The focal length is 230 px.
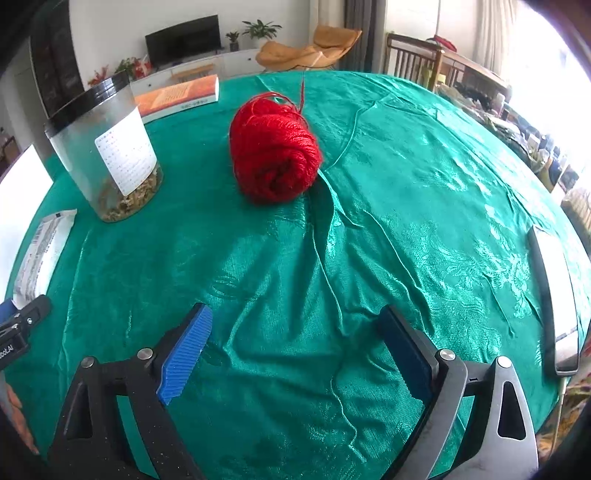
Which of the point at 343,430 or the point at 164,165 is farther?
the point at 164,165

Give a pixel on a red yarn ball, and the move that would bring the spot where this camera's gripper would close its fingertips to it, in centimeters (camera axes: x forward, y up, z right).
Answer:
(273, 151), offset (-0.3, 9.1, -1.2)

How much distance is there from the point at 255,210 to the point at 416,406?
0.518 ft

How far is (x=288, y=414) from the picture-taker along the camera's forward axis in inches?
3.32

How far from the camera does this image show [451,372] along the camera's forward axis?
0.180 ft

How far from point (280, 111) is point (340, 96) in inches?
8.84

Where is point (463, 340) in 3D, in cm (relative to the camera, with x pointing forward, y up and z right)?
(9.8, -5.7, 10.2)

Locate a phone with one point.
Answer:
(554, 295)

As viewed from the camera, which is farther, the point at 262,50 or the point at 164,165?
the point at 262,50

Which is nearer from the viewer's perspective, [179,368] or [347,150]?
[179,368]

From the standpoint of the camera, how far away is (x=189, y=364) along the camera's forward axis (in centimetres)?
8.0

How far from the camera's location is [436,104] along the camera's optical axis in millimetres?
347

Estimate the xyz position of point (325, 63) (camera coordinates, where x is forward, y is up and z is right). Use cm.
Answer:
(140.4, 146.7, 26.9)

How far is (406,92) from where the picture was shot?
0.371m

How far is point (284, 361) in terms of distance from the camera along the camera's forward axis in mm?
100

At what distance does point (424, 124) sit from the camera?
26.1 centimetres

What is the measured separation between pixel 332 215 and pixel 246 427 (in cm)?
13.2

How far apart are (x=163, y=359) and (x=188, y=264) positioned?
0.077 m

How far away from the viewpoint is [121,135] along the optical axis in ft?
0.393
